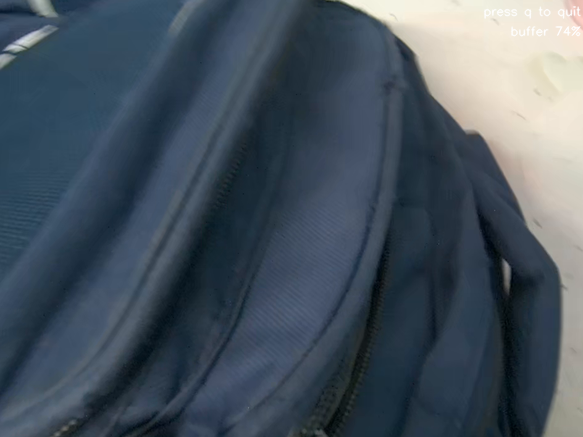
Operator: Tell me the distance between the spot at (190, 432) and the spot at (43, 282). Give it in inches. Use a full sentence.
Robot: The spot at (190, 432) and the spot at (43, 282) are 1.7 inches apart.
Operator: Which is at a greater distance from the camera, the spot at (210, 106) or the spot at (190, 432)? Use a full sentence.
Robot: In terms of distance to the camera, between the spot at (210, 106) and the spot at (190, 432) the larger belongs to the spot at (210, 106).
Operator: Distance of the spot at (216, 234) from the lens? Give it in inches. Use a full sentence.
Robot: The depth of the spot at (216, 234) is 4.3 inches.
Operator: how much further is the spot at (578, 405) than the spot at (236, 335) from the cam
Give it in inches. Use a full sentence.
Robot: Along the viewing axis, the spot at (578, 405) lies beyond the spot at (236, 335) by 3.3 inches.
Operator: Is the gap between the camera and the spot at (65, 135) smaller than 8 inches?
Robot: yes
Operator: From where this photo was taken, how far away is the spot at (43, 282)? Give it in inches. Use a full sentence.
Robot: In camera coordinates, the spot at (43, 282) has a depth of 3.7 inches.
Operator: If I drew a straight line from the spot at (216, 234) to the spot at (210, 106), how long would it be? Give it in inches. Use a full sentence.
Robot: The vector from the spot at (216, 234) to the spot at (210, 106) has a length of 1.4 inches.
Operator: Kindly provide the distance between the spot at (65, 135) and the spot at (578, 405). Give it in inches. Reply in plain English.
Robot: Straight-line distance, the spot at (65, 135) to the spot at (578, 405): 9.3 inches.
